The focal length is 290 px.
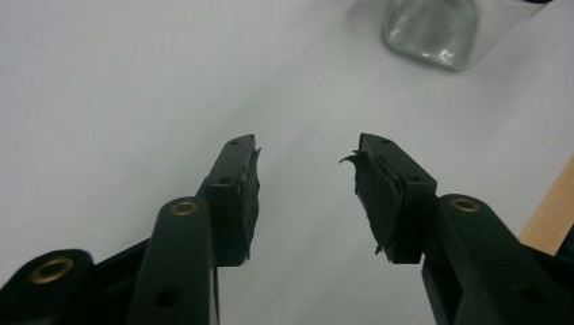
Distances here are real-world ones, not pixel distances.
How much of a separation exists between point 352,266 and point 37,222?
190mm

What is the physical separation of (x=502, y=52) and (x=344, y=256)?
0.626ft

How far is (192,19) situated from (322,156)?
0.456ft

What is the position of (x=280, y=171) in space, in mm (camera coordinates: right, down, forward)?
(-4, 5, 188)

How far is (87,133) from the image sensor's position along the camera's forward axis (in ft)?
0.62

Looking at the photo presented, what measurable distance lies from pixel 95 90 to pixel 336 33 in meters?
0.17

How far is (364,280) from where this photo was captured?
0.563ft

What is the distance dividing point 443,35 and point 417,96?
0.167ft

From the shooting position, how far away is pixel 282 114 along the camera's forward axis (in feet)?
0.65

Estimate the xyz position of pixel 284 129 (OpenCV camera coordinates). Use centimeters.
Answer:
(-0.1, -2.2, 19.5)

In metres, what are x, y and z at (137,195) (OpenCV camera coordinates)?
(-0.093, 0.020, 0.181)

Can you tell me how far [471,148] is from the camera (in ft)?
0.64

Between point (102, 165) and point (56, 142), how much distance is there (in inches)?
1.38

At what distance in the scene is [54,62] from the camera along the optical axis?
0.663 feet

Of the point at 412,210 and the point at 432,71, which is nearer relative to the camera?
the point at 412,210

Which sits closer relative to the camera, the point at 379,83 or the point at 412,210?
the point at 412,210

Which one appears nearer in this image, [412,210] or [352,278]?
[412,210]

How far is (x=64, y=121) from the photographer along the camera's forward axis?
0.19 meters

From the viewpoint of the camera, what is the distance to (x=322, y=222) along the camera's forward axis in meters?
0.18

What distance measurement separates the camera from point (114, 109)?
7.69 inches

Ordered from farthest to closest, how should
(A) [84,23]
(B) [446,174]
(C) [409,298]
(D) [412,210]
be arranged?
(A) [84,23] > (B) [446,174] > (C) [409,298] > (D) [412,210]

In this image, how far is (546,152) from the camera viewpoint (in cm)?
19.6

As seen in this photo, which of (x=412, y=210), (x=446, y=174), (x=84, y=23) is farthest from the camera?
(x=84, y=23)
